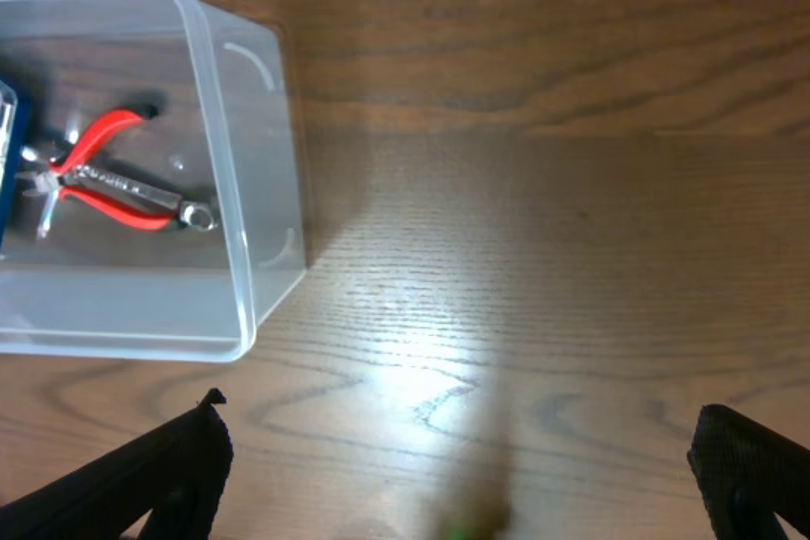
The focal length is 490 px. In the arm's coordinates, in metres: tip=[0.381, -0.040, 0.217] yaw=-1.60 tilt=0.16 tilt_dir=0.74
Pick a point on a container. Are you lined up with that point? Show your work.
Container: at (111, 291)
Going straight down, the gripper lands at: (498, 213)
Error right in the image ~ -0.279 m
Error up in the image ~ -0.062 m
Image right, in the arm's axes = (cos(yaw), sin(yaw)) = (cos(-1.60), sin(-1.60)) = (-0.029, -1.000)
Image up, in the arm's axes = (-sin(yaw), cos(yaw)) = (1.000, -0.029)
Move = error right * image right + error up * image up = -0.279 * (-0.029, -1.000) + (-0.062) * (1.000, -0.029) = (-0.054, 0.281) m
Target = tip + move = (0.381, -0.040) + (-0.054, 0.281) = (0.327, 0.241) m
Distance to move = sqrt((-0.054)**2 + 0.281**2) = 0.286 m
Lined up (within 0.02 m)? 0.286 >= 0.02, so no
